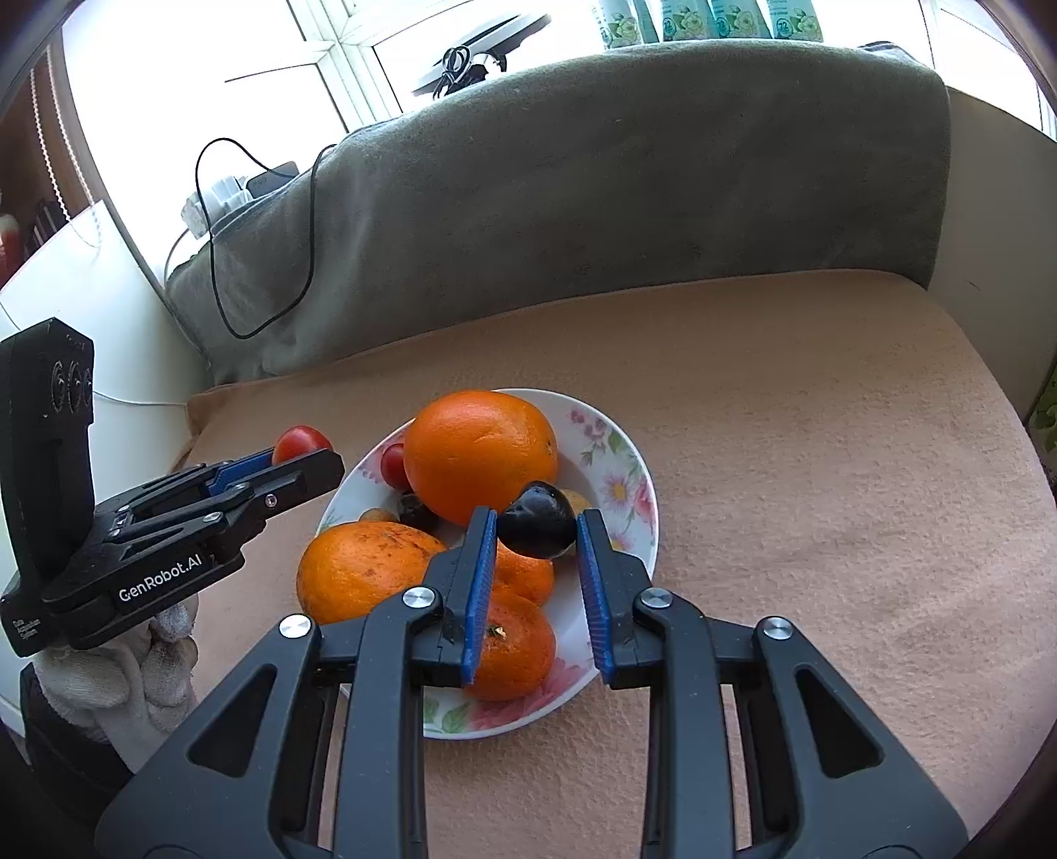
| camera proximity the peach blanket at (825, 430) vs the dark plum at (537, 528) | dark plum |
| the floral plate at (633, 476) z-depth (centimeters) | 16.6 |
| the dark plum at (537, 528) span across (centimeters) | 2.3 |
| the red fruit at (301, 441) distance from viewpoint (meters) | 0.161 |
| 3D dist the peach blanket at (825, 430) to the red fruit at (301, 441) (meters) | 0.255 |
